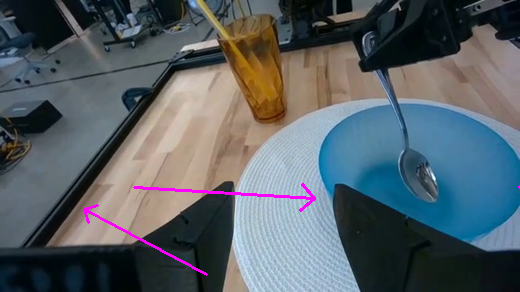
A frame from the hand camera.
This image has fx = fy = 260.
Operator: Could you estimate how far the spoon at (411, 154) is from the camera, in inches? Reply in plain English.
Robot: I'd say 11.3 inches.
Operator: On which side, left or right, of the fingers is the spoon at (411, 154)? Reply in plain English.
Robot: Right for the spoon at (411, 154).
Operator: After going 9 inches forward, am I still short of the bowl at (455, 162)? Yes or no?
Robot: no
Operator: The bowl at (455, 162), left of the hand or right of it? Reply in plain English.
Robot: Right!
